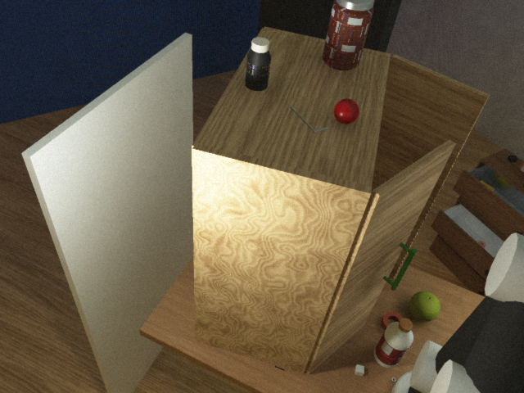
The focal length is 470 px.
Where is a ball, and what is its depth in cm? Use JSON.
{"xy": [346, 111], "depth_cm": 77.1}
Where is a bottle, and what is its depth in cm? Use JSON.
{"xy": [394, 343], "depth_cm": 109.1}
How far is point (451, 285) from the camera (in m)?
1.364
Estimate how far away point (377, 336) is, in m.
1.225
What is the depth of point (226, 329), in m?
1.086
